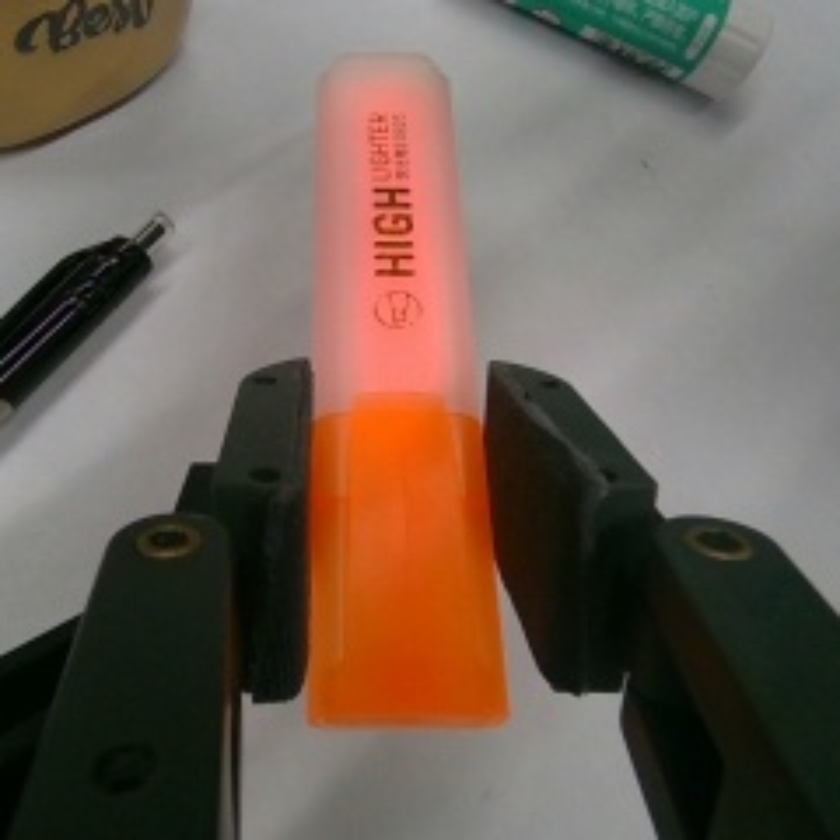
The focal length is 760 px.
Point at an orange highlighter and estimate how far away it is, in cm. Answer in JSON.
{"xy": [404, 621], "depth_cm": 8.1}
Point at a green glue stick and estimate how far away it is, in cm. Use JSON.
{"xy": [694, 40], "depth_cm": 21.2}
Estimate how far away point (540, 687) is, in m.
0.156
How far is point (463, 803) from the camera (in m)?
0.144
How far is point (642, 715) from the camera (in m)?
0.071
